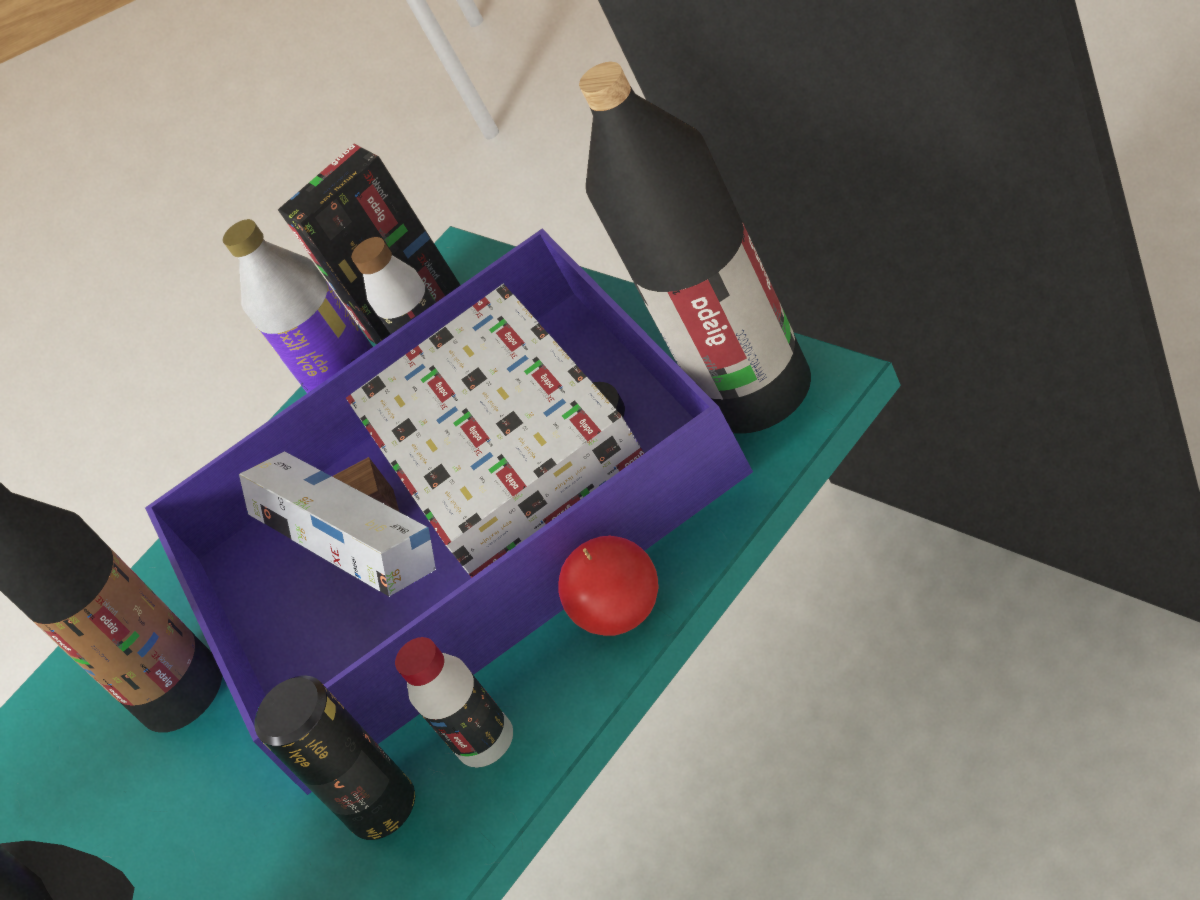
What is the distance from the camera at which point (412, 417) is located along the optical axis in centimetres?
133.7

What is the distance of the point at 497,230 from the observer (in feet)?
9.443

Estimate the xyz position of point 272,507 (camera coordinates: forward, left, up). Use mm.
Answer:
(1354, 253, -44)

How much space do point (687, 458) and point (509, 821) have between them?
284mm

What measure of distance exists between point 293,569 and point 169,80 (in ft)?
8.282

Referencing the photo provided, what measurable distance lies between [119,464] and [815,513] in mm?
1251

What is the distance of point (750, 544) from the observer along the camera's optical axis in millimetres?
1254

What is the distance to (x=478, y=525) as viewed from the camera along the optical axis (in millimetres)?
1239

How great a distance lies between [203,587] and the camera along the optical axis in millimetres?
1405

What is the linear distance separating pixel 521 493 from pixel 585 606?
0.317 ft

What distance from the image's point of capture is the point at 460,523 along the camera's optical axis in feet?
4.076

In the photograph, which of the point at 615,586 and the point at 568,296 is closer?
the point at 615,586

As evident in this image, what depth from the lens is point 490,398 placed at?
51.73 inches

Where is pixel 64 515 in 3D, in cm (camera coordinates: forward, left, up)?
(125.2, 38.3, -4.7)

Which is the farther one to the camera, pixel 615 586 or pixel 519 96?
pixel 519 96

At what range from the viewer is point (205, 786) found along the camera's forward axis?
1.307m

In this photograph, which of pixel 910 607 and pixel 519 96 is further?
pixel 519 96
